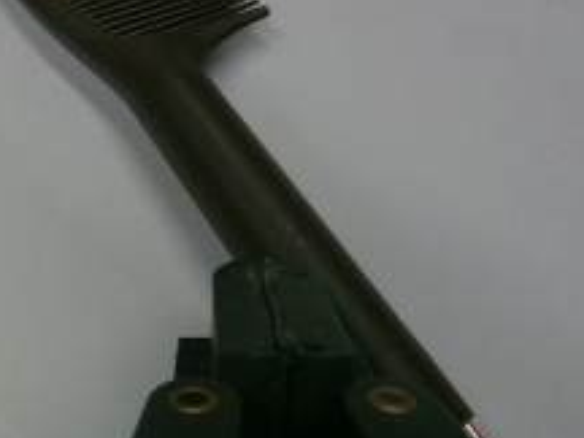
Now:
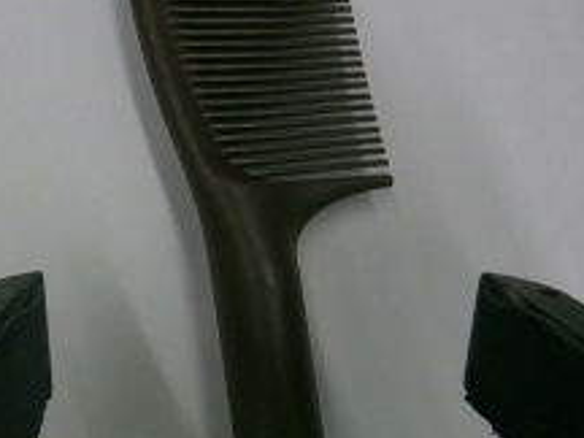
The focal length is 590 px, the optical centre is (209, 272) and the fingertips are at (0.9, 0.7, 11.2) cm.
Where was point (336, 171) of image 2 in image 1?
[213, 14]
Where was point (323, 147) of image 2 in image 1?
[193, 3]
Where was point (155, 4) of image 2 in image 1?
out of view
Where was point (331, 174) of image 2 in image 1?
[209, 16]
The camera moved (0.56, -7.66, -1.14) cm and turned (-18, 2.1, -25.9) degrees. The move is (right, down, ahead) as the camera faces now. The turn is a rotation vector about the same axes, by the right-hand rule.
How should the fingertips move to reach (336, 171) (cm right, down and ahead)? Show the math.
In image 1: (213, 14)
Lens distortion: small
Corrected for the turn = (213, 14) rotated by (18, -2.1, 25.9) degrees = (374, -212)
Shift in y = -212 - 171 = -383 px
Pixels from centre = -212 - 272 = -484 px
Depth = (focal length × move down - pixels from centre × move ahead) / shift = (590 × (-7.66) - (-484) × (-1.14)) / (-383) = (-4519.4 - 551.76) / (-383) = -5071.16 / (-383) = 13.2 cm
Right of the camera = (x - centre x) × depth / focal length = (336 - 209) × 13.2 / 590 = 2.8 cm
Down from the camera = (y - centre y) × depth / focal length = (171 - 272) × 13.2 / 590 = -2.3 cm
From the fingertips = (right, down, depth) - fingertips = (2.8, -2.3, 13.2) - (0.9, 0.7, 11.2) = (1.9, -3.0, 2.0) cm
Would the fingertips close on that exact spot? no
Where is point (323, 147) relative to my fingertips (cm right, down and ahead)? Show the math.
In image 1: (193, 3)
Lens distortion: small
Corrected for the turn = (193, 3) rotated by (18, -2.1, 25.9) degrees = (360, -239)
Shift in y = -239 - 147 = -386 px
Pixels from centre = -239 - 272 = -511 px
Depth = (focal length × move down - pixels from centre × move ahead) / shift = (590 × (-7.66) - (-511) × (-1.14)) / (-386) = (-4519.4 - 582.54) / (-386) = -5101.94 / (-386) = 13.2 cm
Right of the camera = (x - centre x) × depth / focal length = (323 - 209) × 13.2 / 590 = 2.6 cm
Down from the camera = (y - centre y) × depth / focal length = (147 - 272) × 13.2 / 590 = -2.8 cm
From the fingertips = (right, down, depth) - fingertips = (2.6, -2.8, 13.2) - (0.9, 0.7, 11.2) = (1.7, -3.5, 2.0) cm
Would the fingertips close on that exact spot? no
